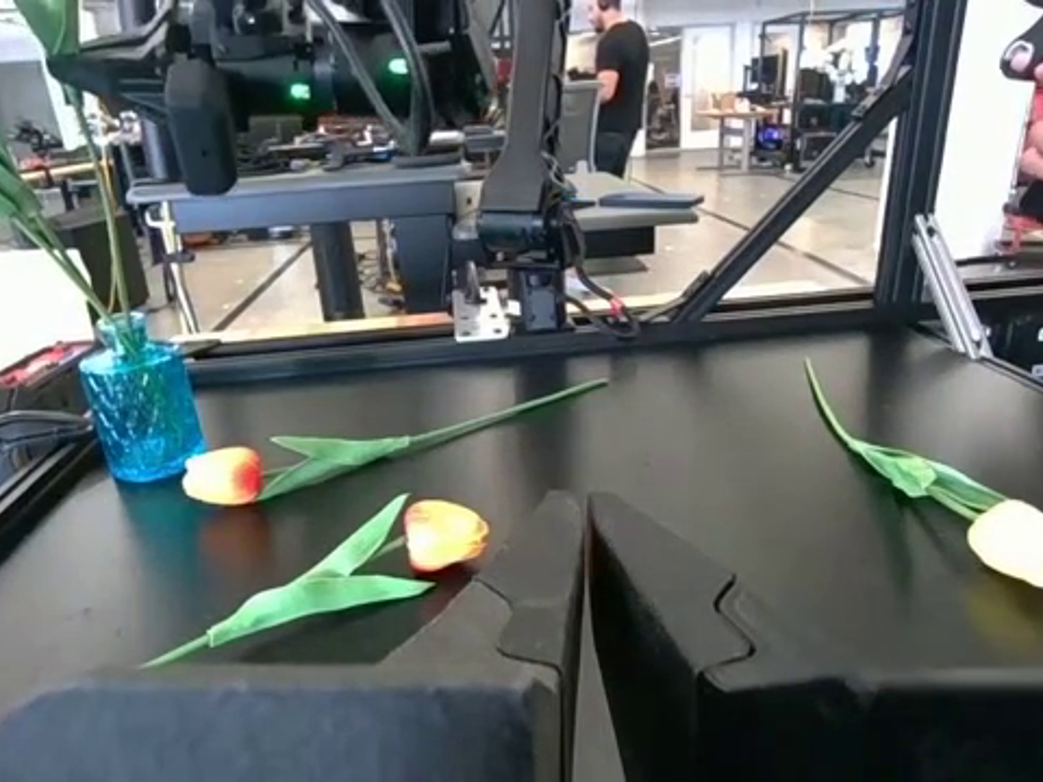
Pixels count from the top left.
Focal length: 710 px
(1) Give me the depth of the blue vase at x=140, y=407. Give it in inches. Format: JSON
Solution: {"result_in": 18}
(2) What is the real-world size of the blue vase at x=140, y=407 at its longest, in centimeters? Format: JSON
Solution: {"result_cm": 11}
